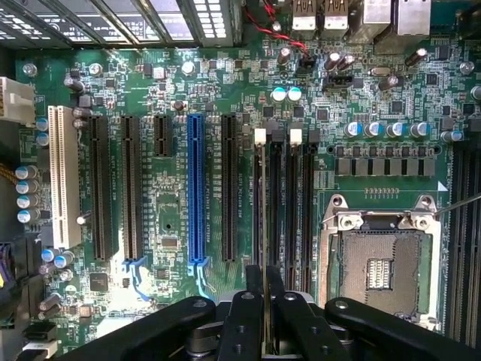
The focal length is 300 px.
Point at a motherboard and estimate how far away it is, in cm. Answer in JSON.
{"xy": [206, 163], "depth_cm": 18.7}
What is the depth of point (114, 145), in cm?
18.8
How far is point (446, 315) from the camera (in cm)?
19.0
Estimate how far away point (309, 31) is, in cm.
16.8
